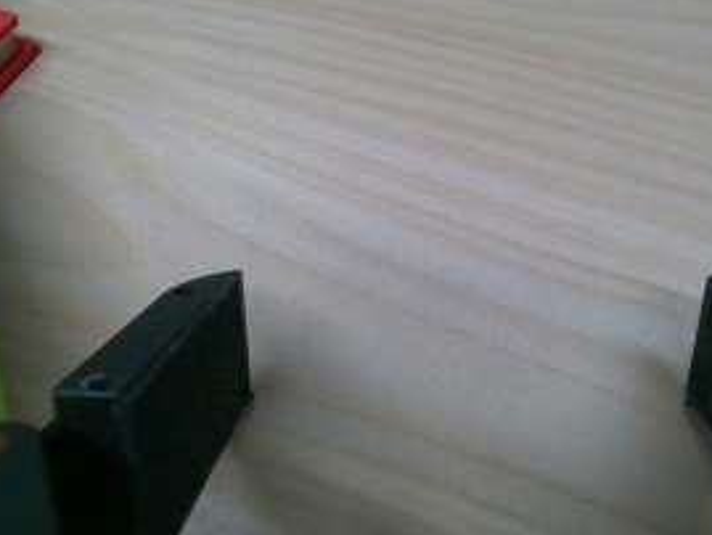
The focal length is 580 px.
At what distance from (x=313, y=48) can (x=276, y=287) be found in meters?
0.067

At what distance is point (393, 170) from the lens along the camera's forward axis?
0.412 feet

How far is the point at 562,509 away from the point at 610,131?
3.26 inches

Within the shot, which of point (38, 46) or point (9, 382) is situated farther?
point (38, 46)

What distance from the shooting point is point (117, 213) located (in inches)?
4.96

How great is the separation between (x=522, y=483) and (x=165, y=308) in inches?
2.43

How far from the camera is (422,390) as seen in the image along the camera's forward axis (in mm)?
101

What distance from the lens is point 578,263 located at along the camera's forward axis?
11.1 centimetres

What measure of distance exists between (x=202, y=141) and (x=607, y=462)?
0.106m

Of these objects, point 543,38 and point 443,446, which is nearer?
point 443,446

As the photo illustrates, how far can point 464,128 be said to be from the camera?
0.130 metres

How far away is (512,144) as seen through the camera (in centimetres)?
12.6

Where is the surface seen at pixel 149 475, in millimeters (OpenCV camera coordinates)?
(-21, 22, 63)

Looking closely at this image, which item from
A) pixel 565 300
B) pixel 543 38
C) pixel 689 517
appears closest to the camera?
pixel 689 517

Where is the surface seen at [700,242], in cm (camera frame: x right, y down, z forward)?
(7.0, -0.5, 11.0)

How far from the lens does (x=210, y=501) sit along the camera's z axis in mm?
96

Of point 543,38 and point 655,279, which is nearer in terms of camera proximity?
point 655,279

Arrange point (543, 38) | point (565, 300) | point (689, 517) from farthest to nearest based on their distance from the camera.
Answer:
point (543, 38) → point (565, 300) → point (689, 517)

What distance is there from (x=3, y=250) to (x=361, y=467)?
0.085 meters

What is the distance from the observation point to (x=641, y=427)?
9.4 cm

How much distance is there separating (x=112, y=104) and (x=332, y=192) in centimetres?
6.0

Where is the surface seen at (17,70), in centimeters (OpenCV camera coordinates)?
(-8.2, -4.8, 14.8)

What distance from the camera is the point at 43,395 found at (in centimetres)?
10.7
